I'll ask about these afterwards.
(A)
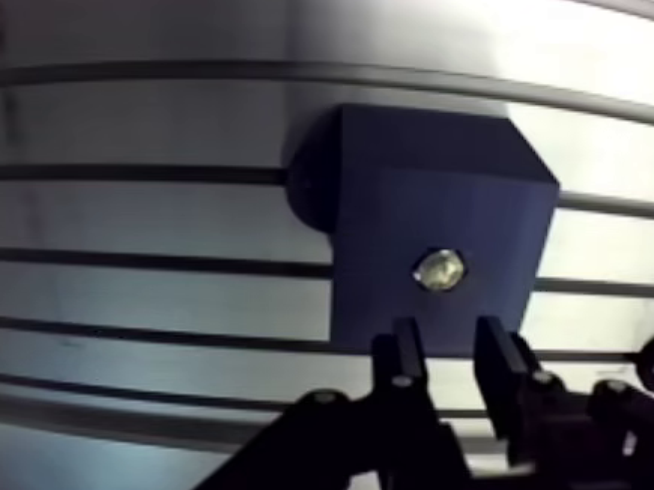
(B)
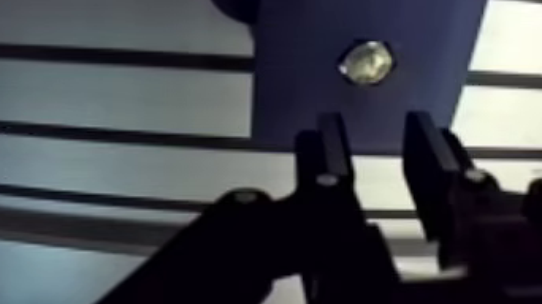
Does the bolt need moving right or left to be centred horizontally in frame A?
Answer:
left
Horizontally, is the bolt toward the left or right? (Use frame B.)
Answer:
right
